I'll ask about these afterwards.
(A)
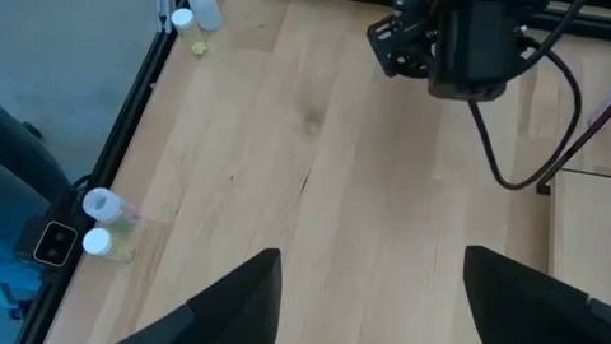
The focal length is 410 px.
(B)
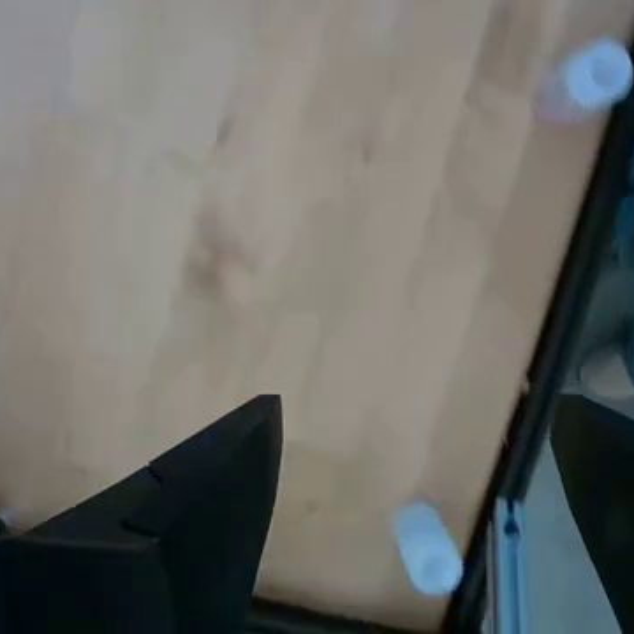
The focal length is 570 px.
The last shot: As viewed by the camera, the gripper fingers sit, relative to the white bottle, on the left.
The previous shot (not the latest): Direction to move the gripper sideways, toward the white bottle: left.
